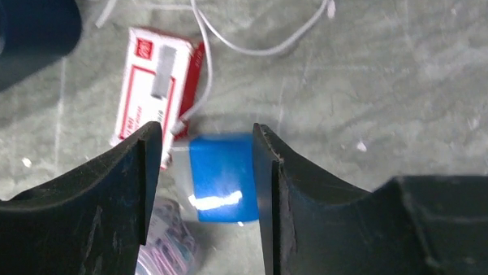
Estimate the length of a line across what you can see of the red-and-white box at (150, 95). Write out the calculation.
Physical size ≈ 3.9 cm
Opposite edges: (122, 90), (192, 104)
Apparent size = √((192 - 122)² + (104 - 90)²) = 71 px
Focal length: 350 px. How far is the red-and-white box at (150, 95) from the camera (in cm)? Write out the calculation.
Distance = focal length × physical size / apparent size = 350 × 3.9 / 71 = 19.2 cm
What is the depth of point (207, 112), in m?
0.194
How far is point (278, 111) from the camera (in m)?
0.181
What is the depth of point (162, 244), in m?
0.179
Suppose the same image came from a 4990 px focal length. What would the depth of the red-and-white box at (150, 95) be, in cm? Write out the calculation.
Distance = focal length × physical size / apparent size = 4990 × 3.9 / 71 = 274.1 cm
